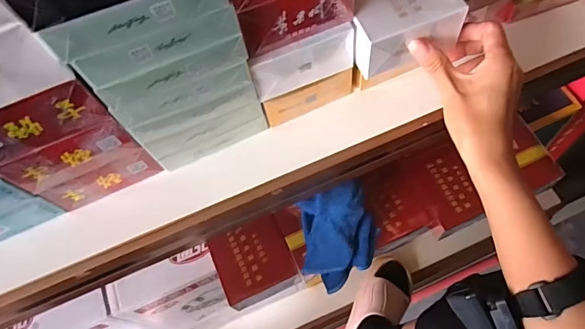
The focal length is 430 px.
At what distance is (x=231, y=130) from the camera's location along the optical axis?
395mm

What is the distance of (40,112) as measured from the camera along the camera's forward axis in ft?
0.965

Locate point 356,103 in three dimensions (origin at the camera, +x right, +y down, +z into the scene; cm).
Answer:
(6.5, -6.0, 42.5)

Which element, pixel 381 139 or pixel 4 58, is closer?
pixel 4 58

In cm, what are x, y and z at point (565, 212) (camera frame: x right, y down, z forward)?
(73.0, 12.9, 106.9)

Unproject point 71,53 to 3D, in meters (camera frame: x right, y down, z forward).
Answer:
(-0.126, -0.063, 0.265)

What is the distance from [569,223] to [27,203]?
1.175m

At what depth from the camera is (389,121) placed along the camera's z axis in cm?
42.0

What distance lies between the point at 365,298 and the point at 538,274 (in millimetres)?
515

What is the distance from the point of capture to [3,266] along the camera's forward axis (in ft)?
2.330

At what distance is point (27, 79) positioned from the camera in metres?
0.269

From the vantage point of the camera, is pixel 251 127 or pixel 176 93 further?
pixel 251 127

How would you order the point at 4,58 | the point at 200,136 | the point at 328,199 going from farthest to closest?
the point at 328,199 → the point at 200,136 → the point at 4,58

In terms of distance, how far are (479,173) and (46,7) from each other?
30.8 cm

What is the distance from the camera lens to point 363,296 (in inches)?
31.31

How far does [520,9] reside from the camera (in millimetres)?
426

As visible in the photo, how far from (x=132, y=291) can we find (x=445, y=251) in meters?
0.577

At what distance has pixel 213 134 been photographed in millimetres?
387

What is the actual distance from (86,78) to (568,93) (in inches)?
25.31

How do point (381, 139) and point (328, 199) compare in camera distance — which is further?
point (328, 199)

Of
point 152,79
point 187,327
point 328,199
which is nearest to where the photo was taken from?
point 152,79

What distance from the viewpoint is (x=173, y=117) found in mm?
347

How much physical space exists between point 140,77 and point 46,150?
0.304 ft
